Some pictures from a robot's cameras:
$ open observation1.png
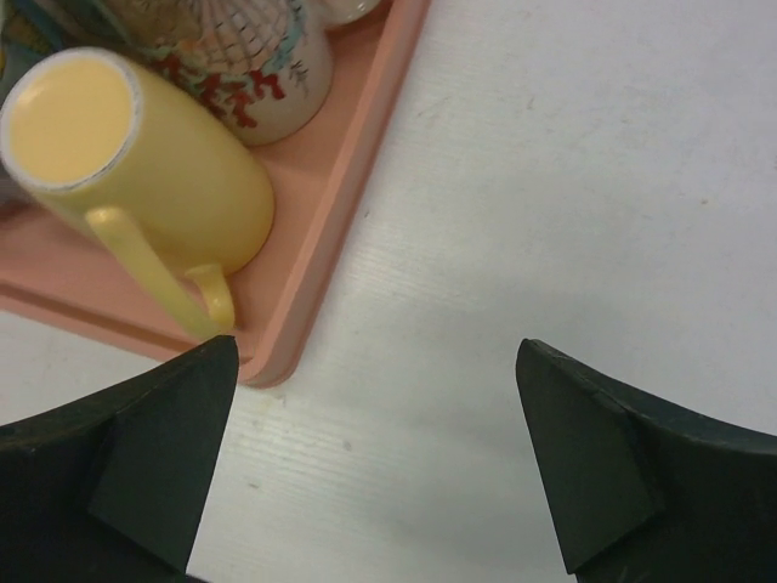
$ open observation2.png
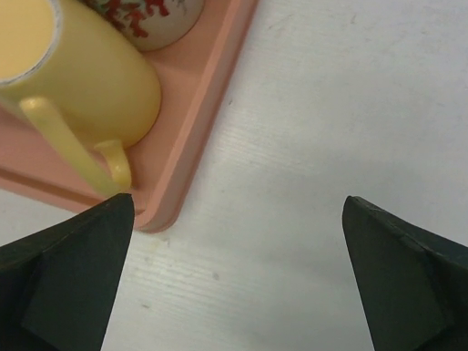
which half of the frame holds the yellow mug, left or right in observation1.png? left
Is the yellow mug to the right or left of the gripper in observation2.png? left
